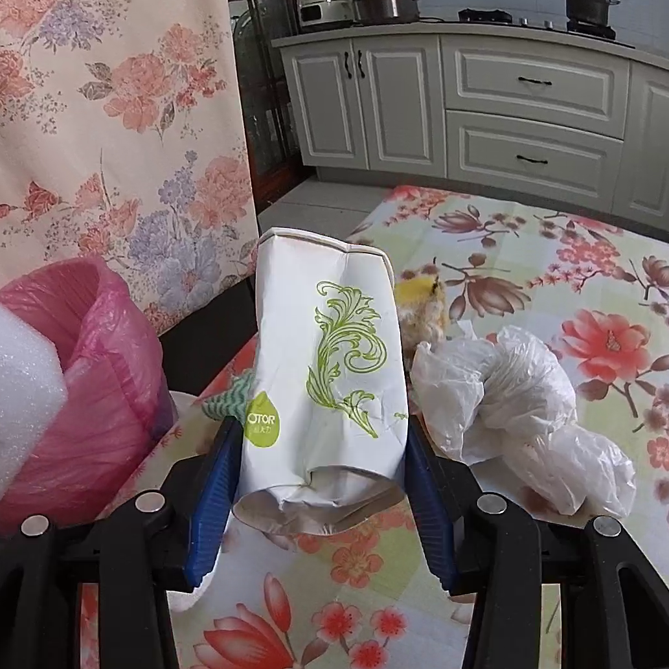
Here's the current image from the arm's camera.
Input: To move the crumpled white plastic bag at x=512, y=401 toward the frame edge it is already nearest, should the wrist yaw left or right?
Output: left
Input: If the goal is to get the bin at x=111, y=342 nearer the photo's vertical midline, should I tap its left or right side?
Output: left
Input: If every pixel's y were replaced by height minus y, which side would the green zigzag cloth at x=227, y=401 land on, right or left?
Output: left
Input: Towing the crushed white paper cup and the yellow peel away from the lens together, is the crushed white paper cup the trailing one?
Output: yes
